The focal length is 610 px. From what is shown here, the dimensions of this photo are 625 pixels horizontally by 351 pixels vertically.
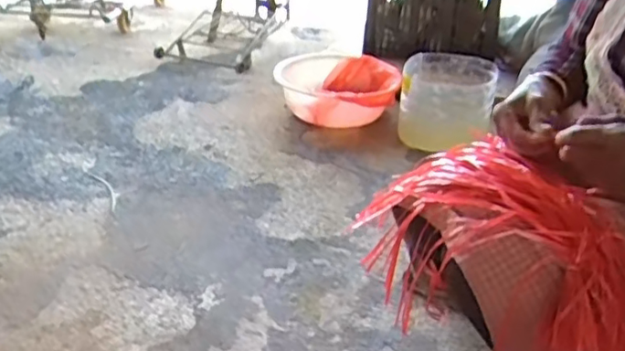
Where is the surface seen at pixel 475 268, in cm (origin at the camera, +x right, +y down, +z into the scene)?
(17.2, 9.8, 64.0)

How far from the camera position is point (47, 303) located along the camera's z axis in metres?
1.05

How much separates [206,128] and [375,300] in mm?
773

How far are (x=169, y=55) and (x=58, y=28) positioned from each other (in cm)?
58.2

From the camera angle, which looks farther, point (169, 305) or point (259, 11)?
point (259, 11)

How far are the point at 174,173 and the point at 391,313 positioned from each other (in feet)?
2.14

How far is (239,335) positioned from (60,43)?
163.7 cm

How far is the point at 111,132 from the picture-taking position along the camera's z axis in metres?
1.60

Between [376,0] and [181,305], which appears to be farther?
[376,0]

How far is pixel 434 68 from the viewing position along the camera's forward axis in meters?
1.72

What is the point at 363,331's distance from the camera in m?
1.01

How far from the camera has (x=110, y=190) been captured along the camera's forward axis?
1.36 meters

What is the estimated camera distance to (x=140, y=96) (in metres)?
1.83

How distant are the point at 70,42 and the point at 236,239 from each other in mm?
1417

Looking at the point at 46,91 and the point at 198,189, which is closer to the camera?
the point at 198,189

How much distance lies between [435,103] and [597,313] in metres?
0.97

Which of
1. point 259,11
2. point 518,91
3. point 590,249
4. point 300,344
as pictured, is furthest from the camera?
point 259,11

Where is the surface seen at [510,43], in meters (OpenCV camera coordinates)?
(0.751, -0.501, 2.302)

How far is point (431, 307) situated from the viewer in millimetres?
1050

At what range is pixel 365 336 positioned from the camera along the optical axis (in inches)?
39.51

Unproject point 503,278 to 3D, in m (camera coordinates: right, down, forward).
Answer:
(0.200, 0.108, 0.637)

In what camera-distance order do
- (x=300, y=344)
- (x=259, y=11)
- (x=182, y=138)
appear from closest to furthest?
(x=300, y=344)
(x=182, y=138)
(x=259, y=11)

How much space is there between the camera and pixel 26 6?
220.6 centimetres
